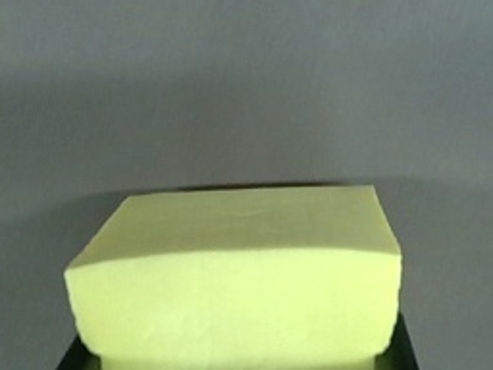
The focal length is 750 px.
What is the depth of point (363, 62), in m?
0.208
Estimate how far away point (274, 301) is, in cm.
13.0
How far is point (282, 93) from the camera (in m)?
0.209
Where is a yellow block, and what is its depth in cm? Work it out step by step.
Position in the image: (235, 313)
Endpoints: (103, 361), (372, 361)
Size in pixels = 372 − 103 = 269 px
Real size ≈ 4.8 cm
Depth = focal length × real size ÷ size in pixels = 750 × 4.8 ÷ 269 = 13.4 cm
